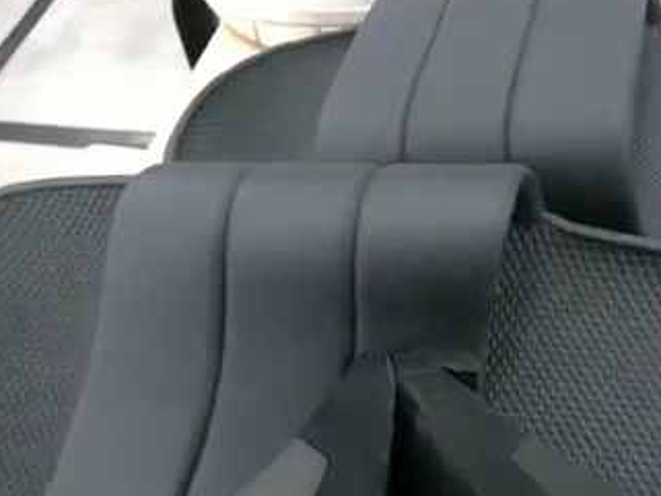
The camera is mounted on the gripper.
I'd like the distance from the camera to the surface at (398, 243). 4.4 inches
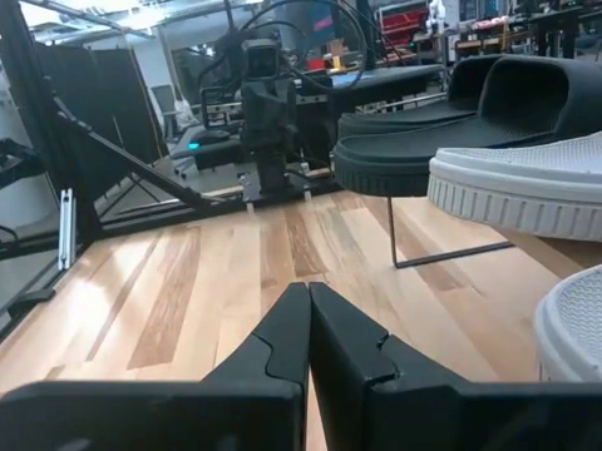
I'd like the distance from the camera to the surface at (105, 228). 29.6 inches
